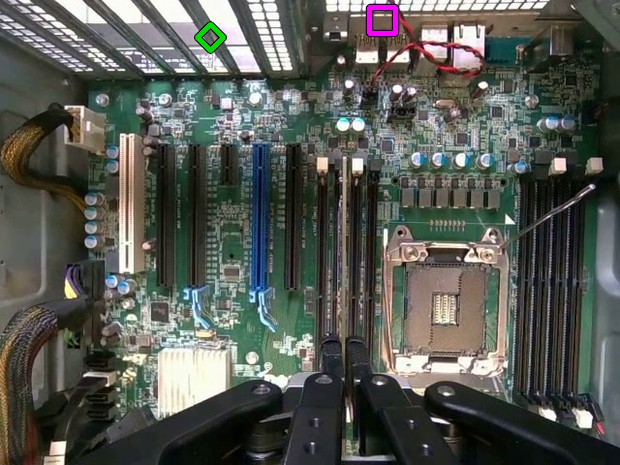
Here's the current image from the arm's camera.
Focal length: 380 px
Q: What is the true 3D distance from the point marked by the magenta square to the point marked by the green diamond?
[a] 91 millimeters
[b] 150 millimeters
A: a
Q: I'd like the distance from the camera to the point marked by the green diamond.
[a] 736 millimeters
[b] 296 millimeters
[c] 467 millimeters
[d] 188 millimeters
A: d
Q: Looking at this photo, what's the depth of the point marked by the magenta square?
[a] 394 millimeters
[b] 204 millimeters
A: b
